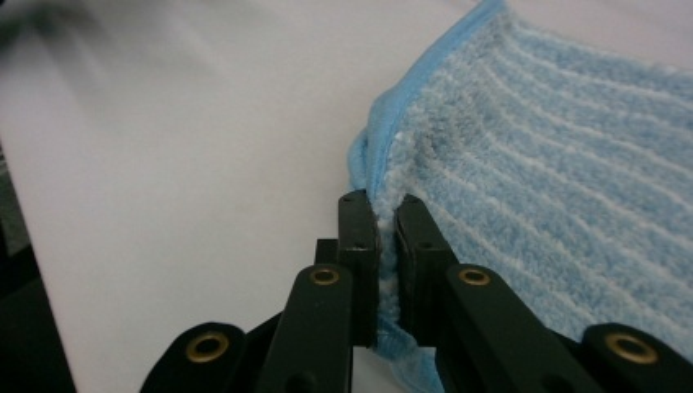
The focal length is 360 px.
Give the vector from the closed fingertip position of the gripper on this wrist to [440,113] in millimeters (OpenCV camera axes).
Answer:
(31, -41, 36)

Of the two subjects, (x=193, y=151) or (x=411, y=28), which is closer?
(x=193, y=151)

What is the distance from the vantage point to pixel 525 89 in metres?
0.173

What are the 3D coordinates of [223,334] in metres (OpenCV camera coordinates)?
(-0.020, 0.023, 0.058)

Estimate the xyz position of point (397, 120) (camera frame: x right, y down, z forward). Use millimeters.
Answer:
(19, -27, 129)

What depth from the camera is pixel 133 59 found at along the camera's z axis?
8.76 inches

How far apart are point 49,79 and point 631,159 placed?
31.5 centimetres

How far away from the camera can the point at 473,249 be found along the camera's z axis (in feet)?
0.411

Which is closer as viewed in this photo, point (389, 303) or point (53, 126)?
point (389, 303)

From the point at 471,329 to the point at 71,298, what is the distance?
0.164m

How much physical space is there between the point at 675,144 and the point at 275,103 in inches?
7.25

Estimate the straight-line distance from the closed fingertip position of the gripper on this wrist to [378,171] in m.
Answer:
0.015

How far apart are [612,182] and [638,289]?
1.86 inches

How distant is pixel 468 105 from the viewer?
161 millimetres

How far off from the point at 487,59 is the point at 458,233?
0.095 m

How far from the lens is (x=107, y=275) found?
0.497 feet

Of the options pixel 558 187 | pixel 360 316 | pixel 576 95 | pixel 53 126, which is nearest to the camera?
pixel 360 316

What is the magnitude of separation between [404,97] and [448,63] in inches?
1.36

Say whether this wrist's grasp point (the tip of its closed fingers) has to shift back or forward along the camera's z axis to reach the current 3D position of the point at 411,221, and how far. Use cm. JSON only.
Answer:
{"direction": "back", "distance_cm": 2.5}

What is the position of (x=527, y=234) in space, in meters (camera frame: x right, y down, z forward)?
(0.065, 0.014, 0.128)

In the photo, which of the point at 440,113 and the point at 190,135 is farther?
the point at 190,135

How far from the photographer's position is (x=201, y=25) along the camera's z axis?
23.6 centimetres

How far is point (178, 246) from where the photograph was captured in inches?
6.15

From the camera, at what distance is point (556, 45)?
0.175 metres

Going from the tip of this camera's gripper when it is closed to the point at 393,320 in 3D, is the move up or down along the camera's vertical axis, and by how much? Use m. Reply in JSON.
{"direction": "down", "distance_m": 0.026}

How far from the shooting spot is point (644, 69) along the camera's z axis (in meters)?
0.162

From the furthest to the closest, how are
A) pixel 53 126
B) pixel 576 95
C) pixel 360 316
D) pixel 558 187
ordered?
pixel 53 126 > pixel 576 95 > pixel 558 187 > pixel 360 316
